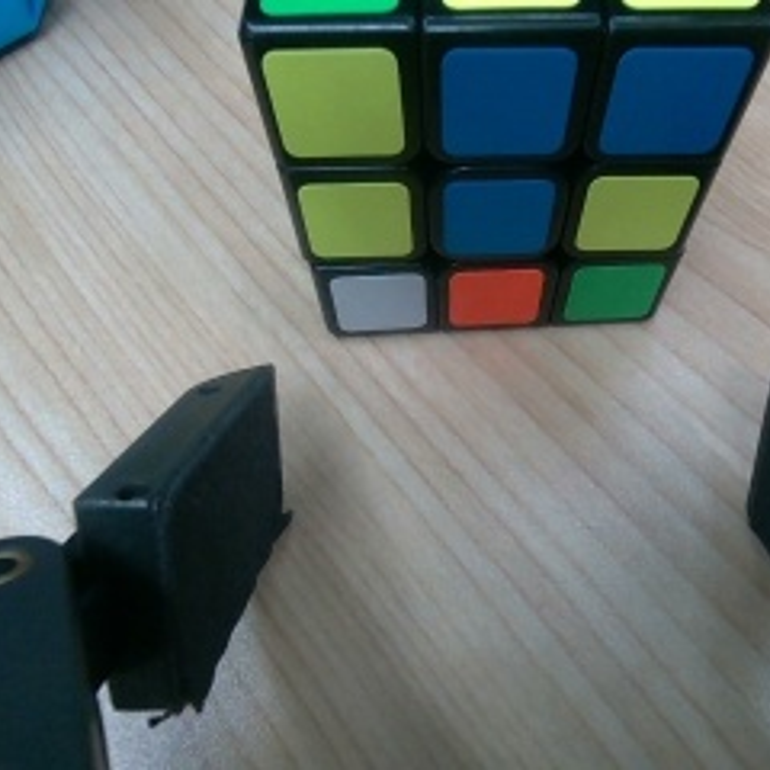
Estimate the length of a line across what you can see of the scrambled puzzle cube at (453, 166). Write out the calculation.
Actual size: about 5.4 cm
Edges: (280, 166), (717, 166)
Size in the image = 717 - 280 = 437 px
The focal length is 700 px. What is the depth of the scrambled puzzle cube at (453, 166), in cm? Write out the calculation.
Distance from the camera = focal length * actual size / size in the image = 700 * 5.4 / 437 = 8.6 cm
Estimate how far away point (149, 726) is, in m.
0.086
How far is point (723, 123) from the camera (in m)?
0.080
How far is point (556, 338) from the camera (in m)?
0.118
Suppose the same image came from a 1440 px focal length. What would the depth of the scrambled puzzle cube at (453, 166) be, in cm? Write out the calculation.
Distance from the camera = focal length * actual size / size in the image = 1440 * 5.4 / 437 = 17.8 cm
